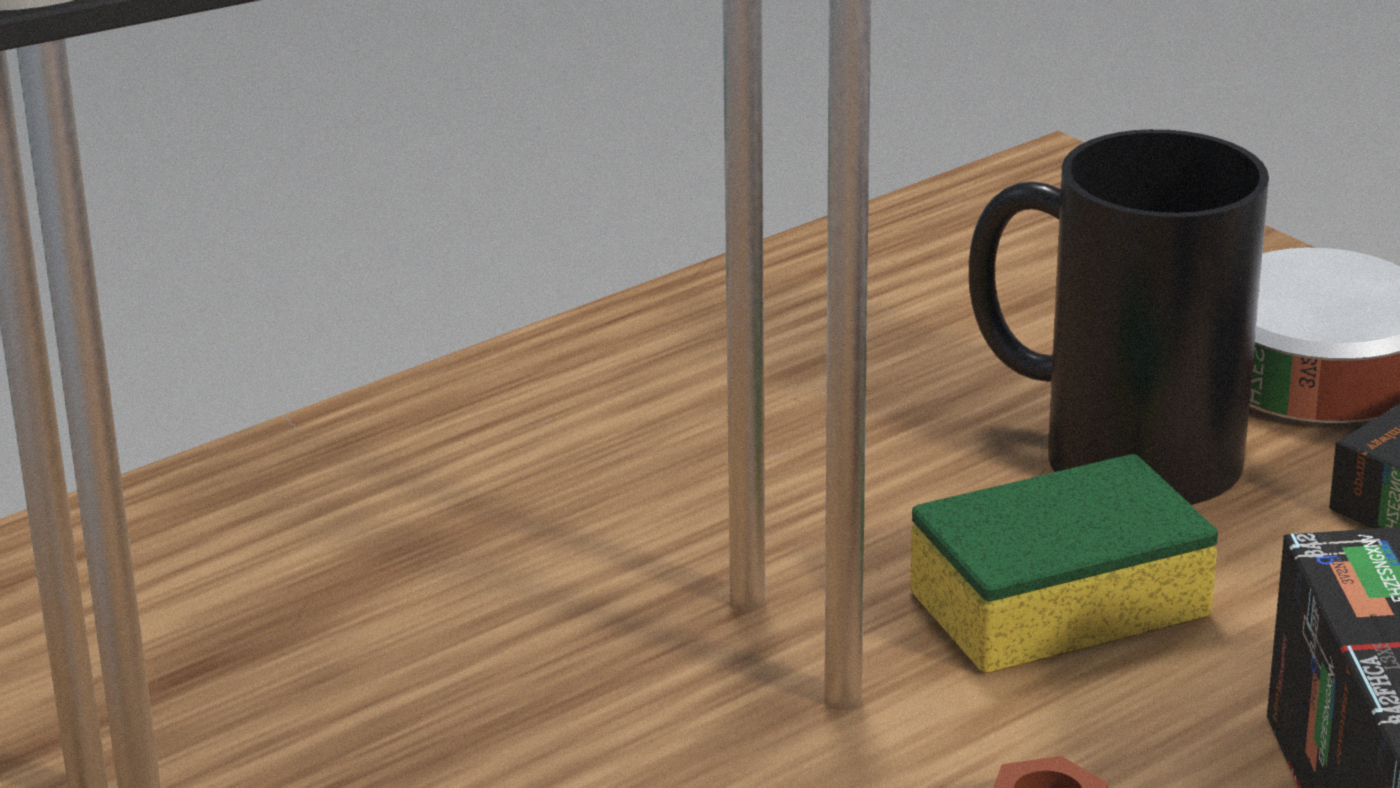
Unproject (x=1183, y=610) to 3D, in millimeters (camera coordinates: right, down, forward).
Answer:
(159, 71, 985)

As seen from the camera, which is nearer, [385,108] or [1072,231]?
[1072,231]

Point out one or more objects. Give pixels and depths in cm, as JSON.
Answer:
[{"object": "can", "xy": [1326, 337], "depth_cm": 108.8}, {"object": "sponge", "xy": [1062, 562], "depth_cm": 96.1}]

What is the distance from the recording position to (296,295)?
3.133 meters

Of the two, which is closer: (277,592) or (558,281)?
(277,592)

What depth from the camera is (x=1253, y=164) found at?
1034mm

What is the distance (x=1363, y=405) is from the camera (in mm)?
1093

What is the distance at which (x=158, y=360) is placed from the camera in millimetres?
3014

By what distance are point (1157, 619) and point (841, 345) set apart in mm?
169

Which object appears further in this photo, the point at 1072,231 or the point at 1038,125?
the point at 1038,125

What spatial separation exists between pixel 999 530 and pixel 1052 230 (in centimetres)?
29.5

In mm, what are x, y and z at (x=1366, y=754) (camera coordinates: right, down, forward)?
(186, 101, 837)

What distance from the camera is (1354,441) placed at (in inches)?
40.80

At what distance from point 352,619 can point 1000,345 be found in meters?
0.259

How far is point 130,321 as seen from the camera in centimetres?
308.8

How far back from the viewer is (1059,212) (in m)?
1.041

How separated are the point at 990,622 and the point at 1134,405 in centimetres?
12.0

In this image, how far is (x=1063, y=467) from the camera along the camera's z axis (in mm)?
1069
